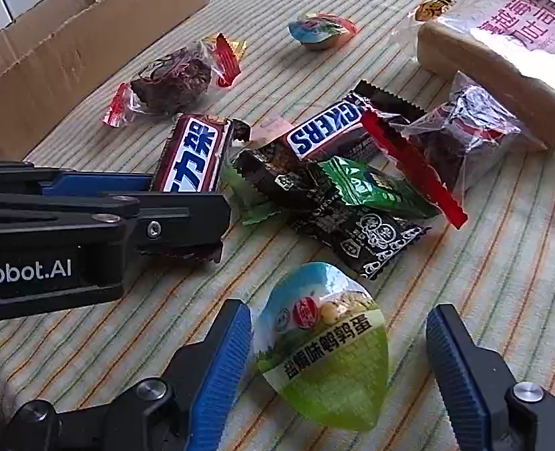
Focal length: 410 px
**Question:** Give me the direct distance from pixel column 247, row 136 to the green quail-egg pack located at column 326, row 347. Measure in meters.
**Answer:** 0.118

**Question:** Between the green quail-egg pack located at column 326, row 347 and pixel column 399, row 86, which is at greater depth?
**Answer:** pixel column 399, row 86

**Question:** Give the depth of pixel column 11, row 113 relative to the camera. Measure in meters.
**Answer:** 0.221

